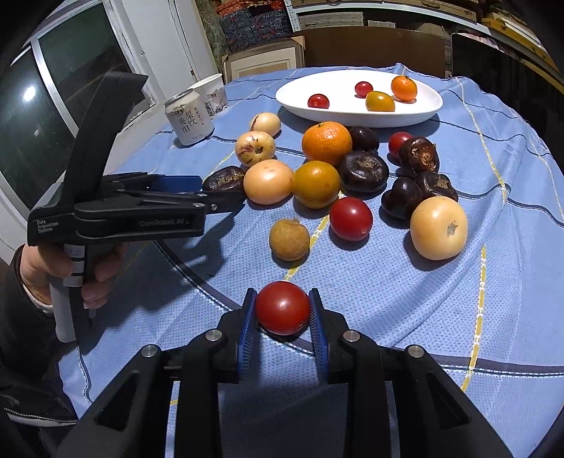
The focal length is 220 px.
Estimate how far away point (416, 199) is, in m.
0.127
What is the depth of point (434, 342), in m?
0.093
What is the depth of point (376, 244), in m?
0.143
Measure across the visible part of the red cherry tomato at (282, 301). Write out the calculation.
Actual span ≈ 3.0 cm
Edges: (282, 280), (282, 336)
Span in the image = 336 - 280 = 56 px
